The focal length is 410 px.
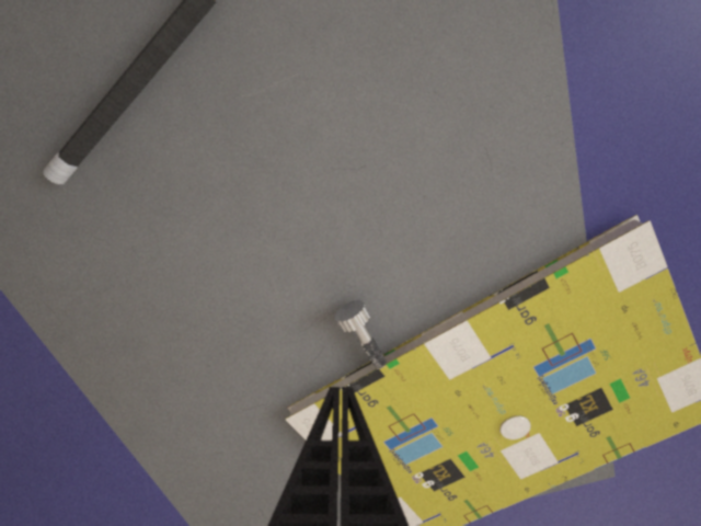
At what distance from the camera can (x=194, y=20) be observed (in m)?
0.175

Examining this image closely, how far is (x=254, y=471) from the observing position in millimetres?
296

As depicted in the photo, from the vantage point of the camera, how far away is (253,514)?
314 mm

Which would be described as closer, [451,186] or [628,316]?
[451,186]

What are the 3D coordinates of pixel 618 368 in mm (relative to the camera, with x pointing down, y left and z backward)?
(65, -164, -252)

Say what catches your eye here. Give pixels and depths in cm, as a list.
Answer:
- book (540,363): 24.9 cm
- pencil (127,88): 18.3 cm
- coin (515,426): 26.7 cm
- bolt (355,321): 22.4 cm

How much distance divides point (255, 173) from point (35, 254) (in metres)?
0.130

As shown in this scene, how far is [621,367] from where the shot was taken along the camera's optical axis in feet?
0.826

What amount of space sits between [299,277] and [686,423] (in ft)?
0.892

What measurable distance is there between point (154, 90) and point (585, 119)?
20.7cm

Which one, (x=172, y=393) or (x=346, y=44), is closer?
(x=346, y=44)

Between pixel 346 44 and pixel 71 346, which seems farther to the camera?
pixel 71 346

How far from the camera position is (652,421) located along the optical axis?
0.271m

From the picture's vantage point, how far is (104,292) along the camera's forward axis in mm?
234

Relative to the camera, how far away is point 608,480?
309 millimetres

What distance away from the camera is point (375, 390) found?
25.4 cm

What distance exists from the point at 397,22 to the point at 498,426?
0.796 ft

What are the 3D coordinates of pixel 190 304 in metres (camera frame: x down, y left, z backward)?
(0.024, 0.093, -0.239)
